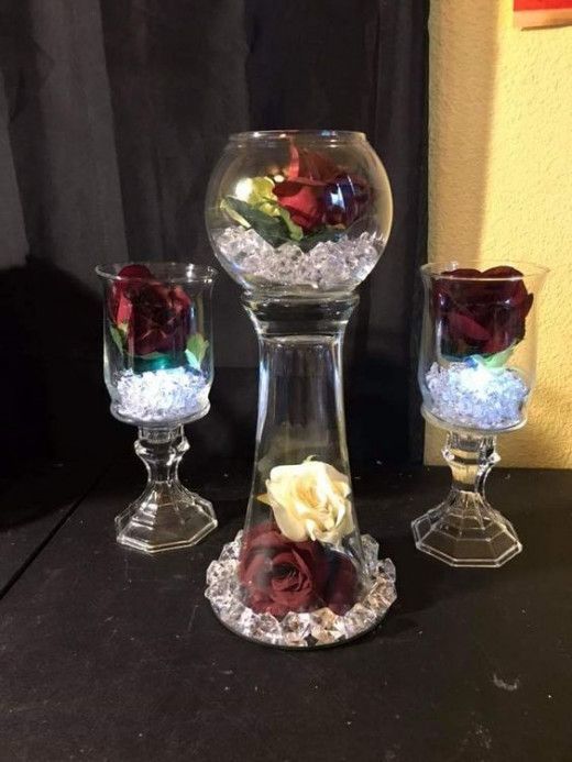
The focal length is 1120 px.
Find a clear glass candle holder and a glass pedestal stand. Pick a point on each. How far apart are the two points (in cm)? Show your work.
Clear glass candle holder: pixel (298, 324), depth ≈ 68.0 cm
Glass pedestal stand: pixel (301, 445), depth ≈ 70.4 cm
Offset in the image plane ≈ 7.5 cm
Depth offset = 70.4 − 68.0 = 2.4 cm
Distance = √(offset in the image plane² + depth offset²) = √(7.5² + 2.4²) = 7.9 cm
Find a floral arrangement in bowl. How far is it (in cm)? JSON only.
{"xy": [299, 210], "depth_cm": 63.1}
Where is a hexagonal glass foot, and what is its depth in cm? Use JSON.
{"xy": [468, 511], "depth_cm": 80.6}
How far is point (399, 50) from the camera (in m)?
0.781
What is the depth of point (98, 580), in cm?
74.9
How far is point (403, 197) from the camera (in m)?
0.816
